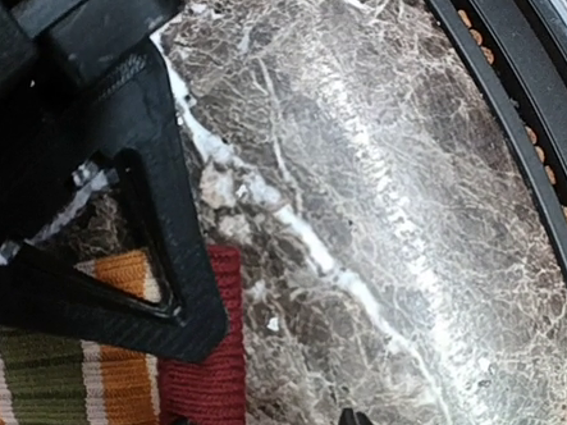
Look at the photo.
> closer to camera: the surface at 55,112 or the surface at 232,416? Return JSON.
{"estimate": "surface at 55,112"}
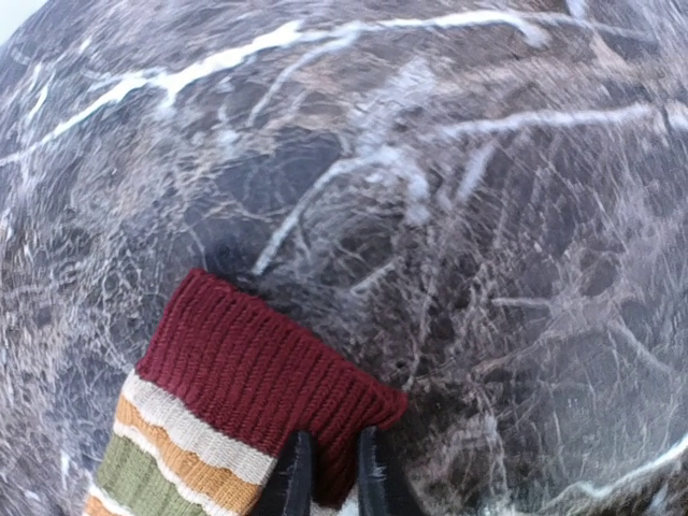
> closer to camera: the surface at 123,219 or the surface at 442,457? Return JSON.
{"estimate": "surface at 442,457"}
